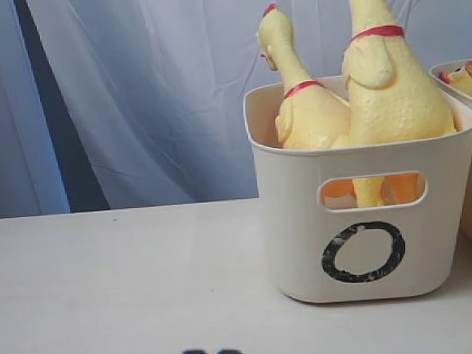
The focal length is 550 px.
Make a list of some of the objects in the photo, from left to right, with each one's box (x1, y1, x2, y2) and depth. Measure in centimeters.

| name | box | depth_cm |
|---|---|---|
| yellow rubber chicken | [257, 3, 350, 149] | 52.8 |
| yellow rubber chicken | [334, 0, 456, 207] | 44.4 |

